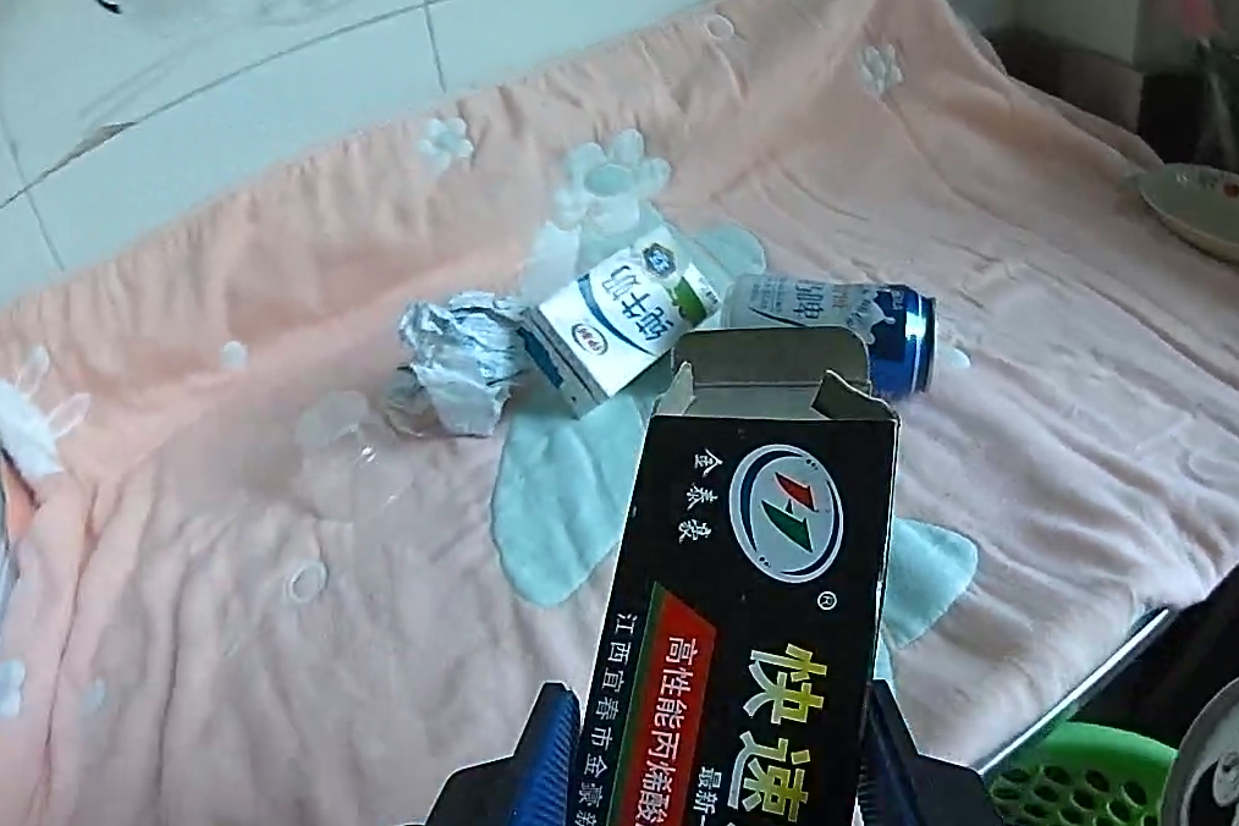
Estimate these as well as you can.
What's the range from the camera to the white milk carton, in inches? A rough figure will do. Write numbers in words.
Sixteen inches.
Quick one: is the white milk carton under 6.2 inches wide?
Yes.
